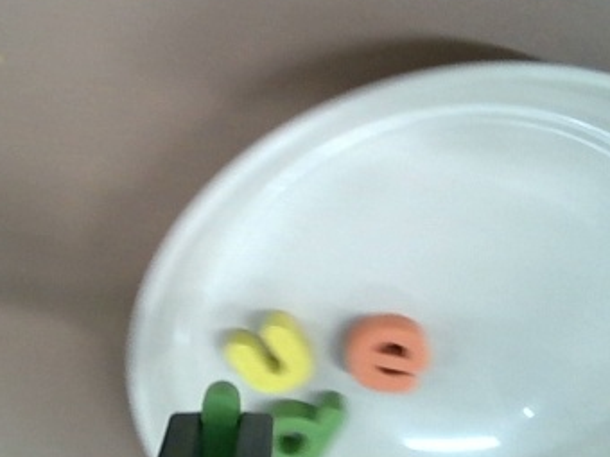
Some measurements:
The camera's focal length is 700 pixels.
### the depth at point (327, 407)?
232 millimetres

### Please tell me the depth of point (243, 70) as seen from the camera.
188 millimetres

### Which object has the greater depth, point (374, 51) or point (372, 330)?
point (372, 330)

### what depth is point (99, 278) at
218 millimetres

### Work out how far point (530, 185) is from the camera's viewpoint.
203 millimetres

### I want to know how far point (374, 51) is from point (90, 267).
109 millimetres

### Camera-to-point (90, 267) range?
216 millimetres

